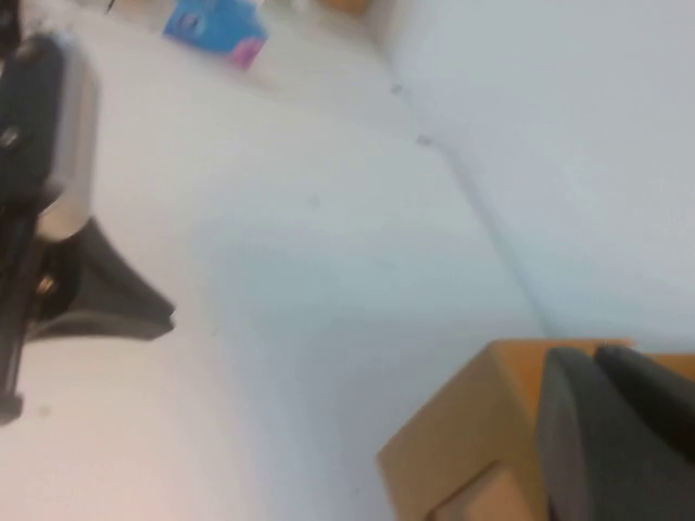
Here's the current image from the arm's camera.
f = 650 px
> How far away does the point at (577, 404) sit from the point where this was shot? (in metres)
0.089 metres.
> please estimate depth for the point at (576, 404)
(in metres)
0.089 metres.
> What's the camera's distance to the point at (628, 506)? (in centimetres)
6.0 centimetres.
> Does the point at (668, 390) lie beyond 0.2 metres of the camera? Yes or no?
No.
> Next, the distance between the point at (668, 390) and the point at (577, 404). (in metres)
0.014 metres.
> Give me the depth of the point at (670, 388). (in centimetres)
9.3 centimetres.
